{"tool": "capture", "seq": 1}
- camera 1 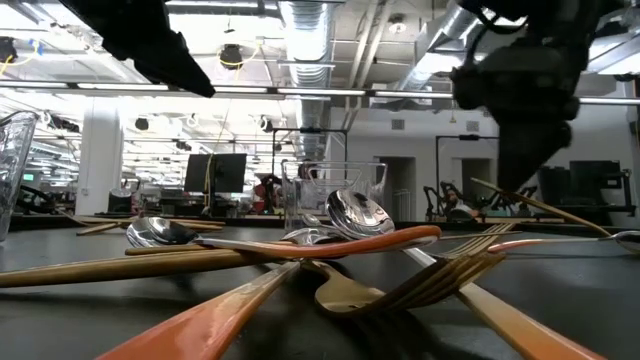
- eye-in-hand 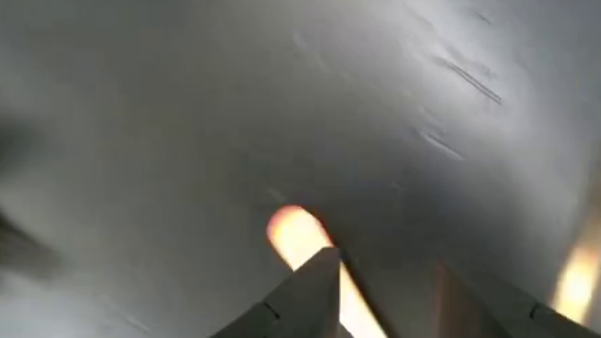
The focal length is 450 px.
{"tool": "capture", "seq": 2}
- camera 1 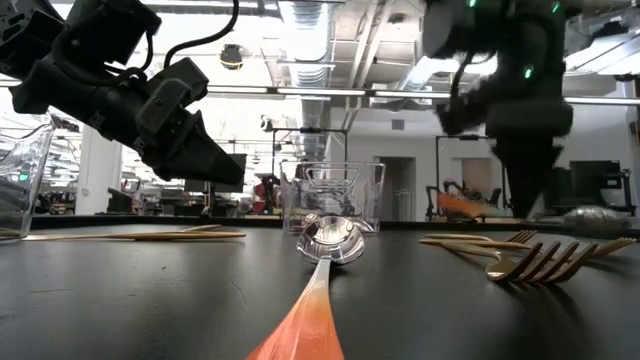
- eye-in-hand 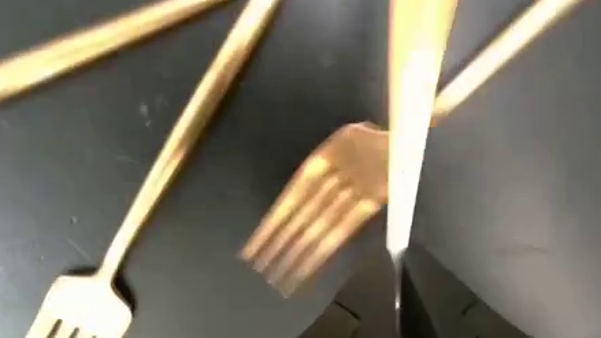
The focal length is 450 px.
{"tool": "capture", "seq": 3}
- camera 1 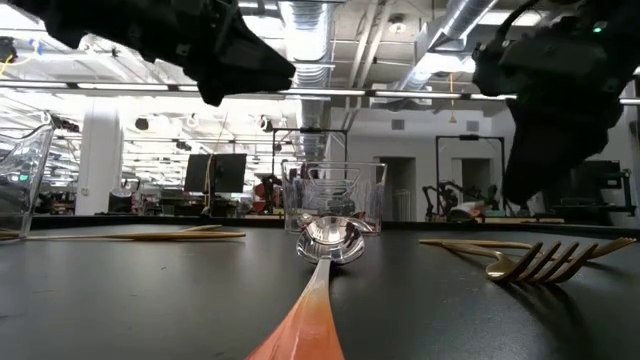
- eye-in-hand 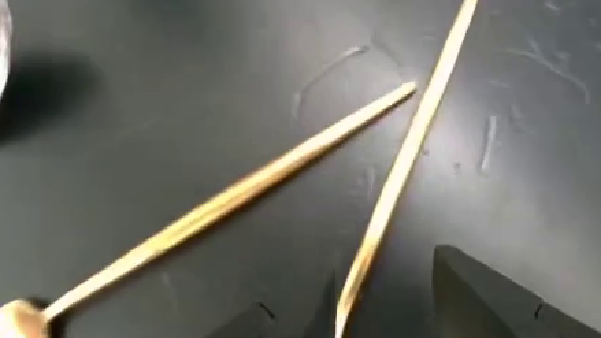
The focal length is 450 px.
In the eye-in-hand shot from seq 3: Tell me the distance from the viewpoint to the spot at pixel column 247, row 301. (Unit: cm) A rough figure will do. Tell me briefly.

Around 16 centimetres.

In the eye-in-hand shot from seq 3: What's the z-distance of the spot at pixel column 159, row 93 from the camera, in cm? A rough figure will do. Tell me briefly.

19 centimetres from the camera.

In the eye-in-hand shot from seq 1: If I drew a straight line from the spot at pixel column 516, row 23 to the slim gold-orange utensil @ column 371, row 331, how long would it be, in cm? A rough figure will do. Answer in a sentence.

It's about 13 centimetres.

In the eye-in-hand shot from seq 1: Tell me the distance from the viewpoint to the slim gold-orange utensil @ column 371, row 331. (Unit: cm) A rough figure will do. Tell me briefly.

17 centimetres.

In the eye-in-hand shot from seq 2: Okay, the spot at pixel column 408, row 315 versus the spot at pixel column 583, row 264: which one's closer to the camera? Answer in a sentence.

The spot at pixel column 408, row 315 is closest.

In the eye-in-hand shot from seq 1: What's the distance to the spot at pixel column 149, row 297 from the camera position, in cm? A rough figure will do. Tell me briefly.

About 19 centimetres from the camera.

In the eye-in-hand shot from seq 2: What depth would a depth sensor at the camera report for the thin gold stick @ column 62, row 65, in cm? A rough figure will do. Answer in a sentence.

It's about 13 centimetres away.

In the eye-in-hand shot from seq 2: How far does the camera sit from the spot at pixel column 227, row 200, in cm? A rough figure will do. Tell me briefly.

Roughly 14 centimetres.

